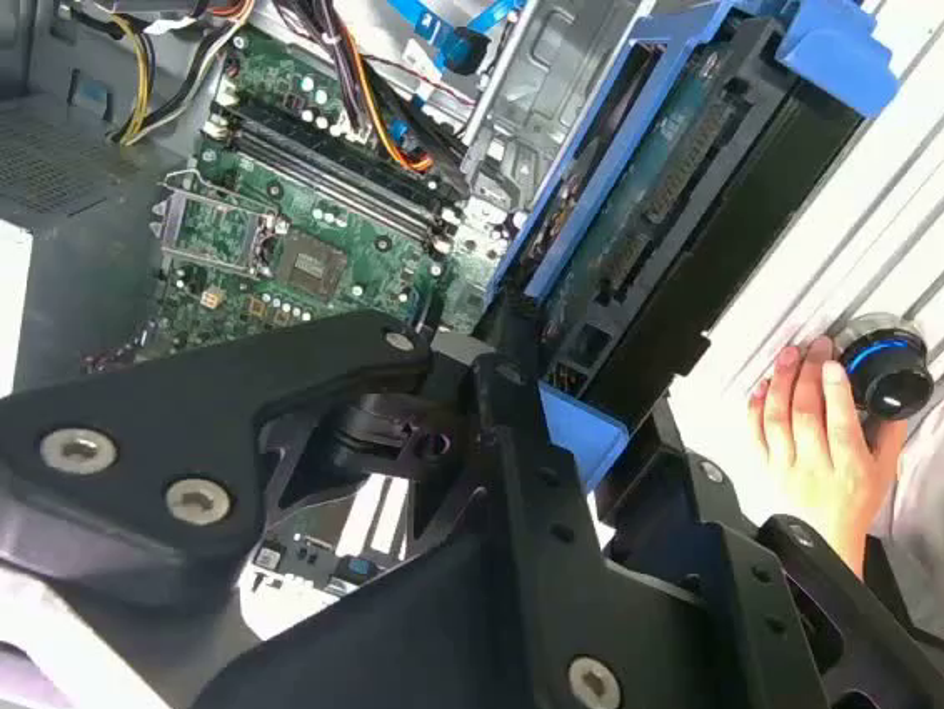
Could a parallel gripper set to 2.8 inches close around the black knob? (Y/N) Y.
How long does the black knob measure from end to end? 3.0 inches.
